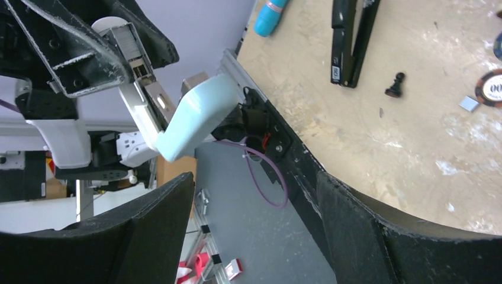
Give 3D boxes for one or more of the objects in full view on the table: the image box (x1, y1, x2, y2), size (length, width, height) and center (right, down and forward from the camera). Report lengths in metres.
1. black chess pawn: [385, 72, 406, 98], [0.032, 0.015, 0.019], [0.198, -0.077, 0.345] m

